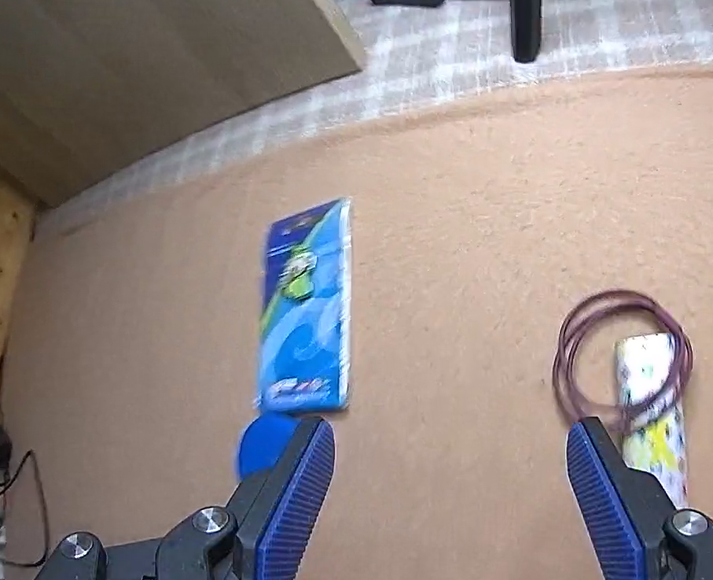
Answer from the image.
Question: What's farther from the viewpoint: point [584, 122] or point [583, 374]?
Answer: point [584, 122]

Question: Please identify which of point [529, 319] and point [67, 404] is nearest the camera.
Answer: point [529, 319]

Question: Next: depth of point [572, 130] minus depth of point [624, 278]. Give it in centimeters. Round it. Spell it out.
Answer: three centimetres

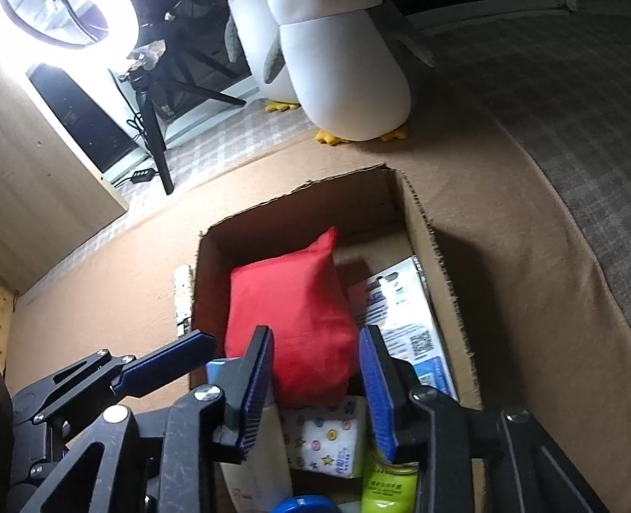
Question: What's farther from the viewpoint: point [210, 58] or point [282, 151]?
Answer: point [210, 58]

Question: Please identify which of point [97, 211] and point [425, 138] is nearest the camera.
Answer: point [425, 138]

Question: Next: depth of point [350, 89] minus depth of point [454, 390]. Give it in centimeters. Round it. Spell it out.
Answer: nine centimetres

